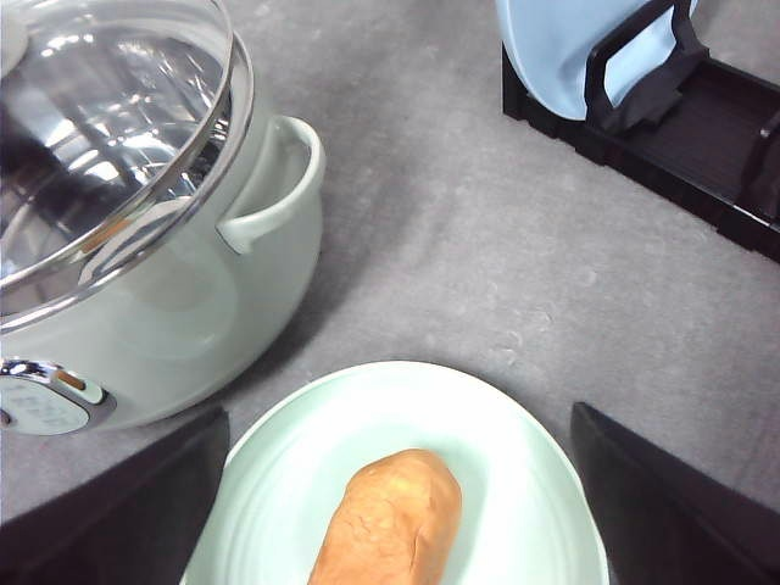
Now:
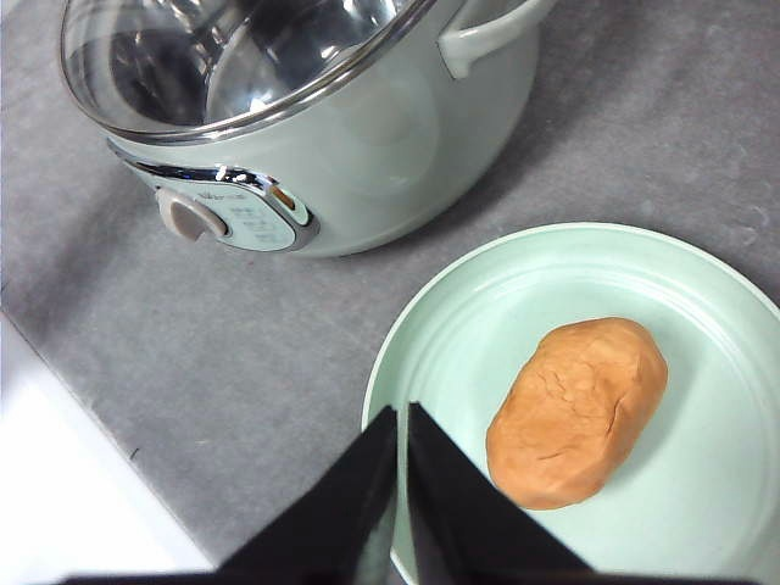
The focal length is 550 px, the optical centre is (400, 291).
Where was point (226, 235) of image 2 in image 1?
[9, 425]
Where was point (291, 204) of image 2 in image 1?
[81, 385]
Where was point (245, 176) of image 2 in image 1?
[25, 366]
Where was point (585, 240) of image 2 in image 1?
[381, 378]
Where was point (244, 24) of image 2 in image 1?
[28, 203]
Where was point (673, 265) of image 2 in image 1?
[454, 391]
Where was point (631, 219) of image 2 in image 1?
[419, 352]
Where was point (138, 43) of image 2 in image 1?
out of view
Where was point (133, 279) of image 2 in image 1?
out of view
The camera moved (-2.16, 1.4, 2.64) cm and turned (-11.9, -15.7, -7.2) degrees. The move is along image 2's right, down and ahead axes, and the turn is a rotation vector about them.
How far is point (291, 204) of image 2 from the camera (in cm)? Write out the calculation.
In image 1: (81, 385)
Lens distortion: small
Without the rotation = (81, 385) rotated by (11.9, 15.7, 7.2) degrees = (259, 238)
Disparity in y = 238 - 204 = 34 px
Pixels from centre = 238 - 291 = -53 px
Depth = (focal length * move down - pixels from centre * move ahead) / disparity = (550 * 1.4 - (-53) * 2.64) / 34 = (770 - (-139.92)) / 34 = 909.92 / 34 = 26.8 cm
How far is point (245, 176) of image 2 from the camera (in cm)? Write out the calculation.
In image 1: (25, 366)
Lens distortion: small
Without the rotation = (25, 366) rotated by (11.9, 15.7, 7.2) degrees = (216, 216)
Disparity in y = 216 - 176 = 40 px
Pixels from centre = 216 - 291 = -75 px
Depth = (focal length * move down - pixels from centre * move ahead) / disparity = (550 * 1.4 - (-75) * 2.64) / 40 = (770 - (-198)) / 40 = 968 / 40 = 24.2 cm
